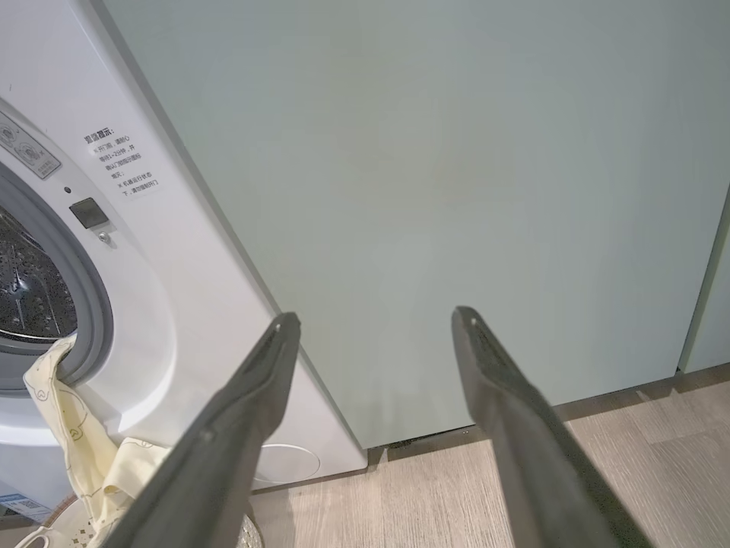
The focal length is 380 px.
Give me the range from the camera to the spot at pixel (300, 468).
Estimated at 52.9 centimetres.
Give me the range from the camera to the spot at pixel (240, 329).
Estimated at 36.6 centimetres.
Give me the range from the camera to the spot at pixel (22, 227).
Estimated at 33.5 centimetres.
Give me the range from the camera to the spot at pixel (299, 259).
Estimated at 32.2 centimetres.
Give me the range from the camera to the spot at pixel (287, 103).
Estimated at 24.9 centimetres.
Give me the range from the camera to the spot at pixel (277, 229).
Estimated at 30.4 centimetres.
